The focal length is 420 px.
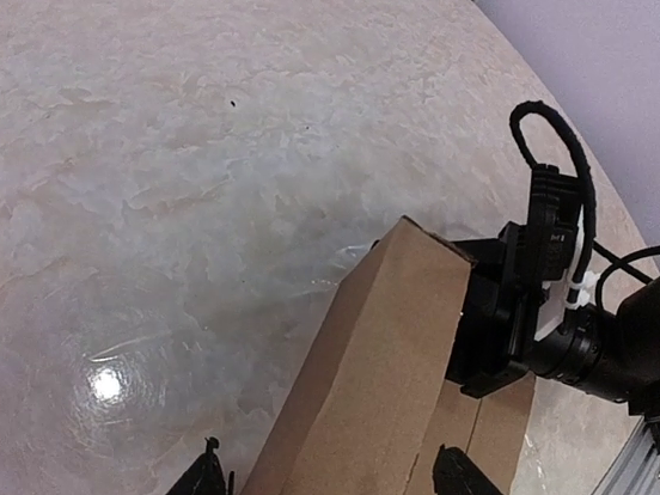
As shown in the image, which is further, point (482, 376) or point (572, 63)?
point (572, 63)

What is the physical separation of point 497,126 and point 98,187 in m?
0.43

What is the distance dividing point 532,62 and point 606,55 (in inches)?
6.06

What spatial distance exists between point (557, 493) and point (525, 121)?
447mm

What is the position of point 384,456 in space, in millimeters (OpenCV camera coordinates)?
(22, 84, 156)

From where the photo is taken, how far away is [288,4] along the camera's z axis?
0.43 m

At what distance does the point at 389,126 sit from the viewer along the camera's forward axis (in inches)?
15.38

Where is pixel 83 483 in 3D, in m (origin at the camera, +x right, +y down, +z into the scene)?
(-0.136, 0.129, 0.179)

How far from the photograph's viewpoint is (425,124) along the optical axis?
0.41m

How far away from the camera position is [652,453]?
34.9 cm

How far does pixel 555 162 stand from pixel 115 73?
0.52m

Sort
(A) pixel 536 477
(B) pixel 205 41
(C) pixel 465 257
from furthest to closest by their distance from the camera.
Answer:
(B) pixel 205 41 > (A) pixel 536 477 > (C) pixel 465 257

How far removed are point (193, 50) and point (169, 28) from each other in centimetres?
4.2

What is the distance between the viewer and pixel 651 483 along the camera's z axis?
1.078 feet

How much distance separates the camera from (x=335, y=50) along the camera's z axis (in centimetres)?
41.6

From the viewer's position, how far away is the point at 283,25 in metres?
0.41

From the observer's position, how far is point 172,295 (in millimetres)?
248

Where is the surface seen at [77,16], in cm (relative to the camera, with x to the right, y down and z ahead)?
(-24.2, -22.6, 31.4)

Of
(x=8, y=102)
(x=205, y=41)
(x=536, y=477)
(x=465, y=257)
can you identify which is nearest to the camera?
(x=465, y=257)

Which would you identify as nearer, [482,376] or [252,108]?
[482,376]

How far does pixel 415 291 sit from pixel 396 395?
0.05 m

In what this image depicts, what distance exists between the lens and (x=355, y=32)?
44.8cm
